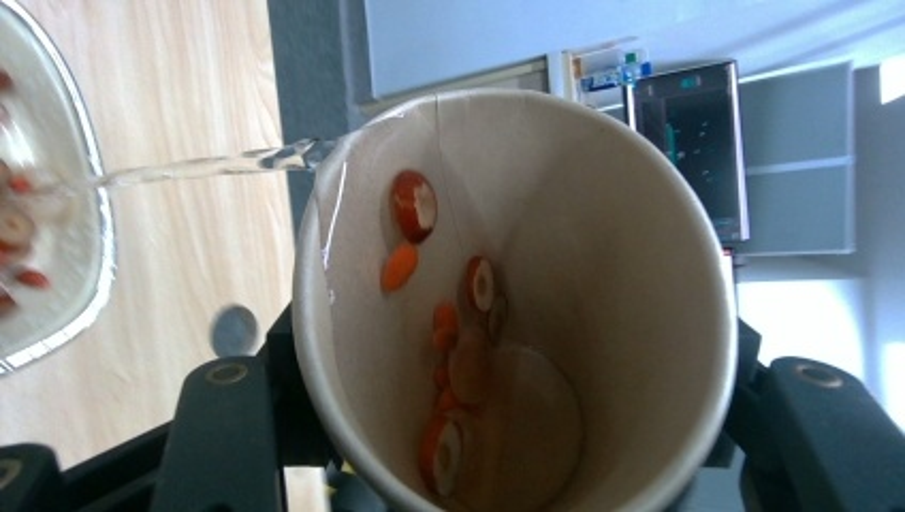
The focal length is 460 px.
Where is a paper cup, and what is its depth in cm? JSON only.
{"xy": [566, 201], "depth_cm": 11.9}
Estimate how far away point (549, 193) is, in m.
0.121
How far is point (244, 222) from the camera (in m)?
0.419
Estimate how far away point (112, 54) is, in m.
0.323
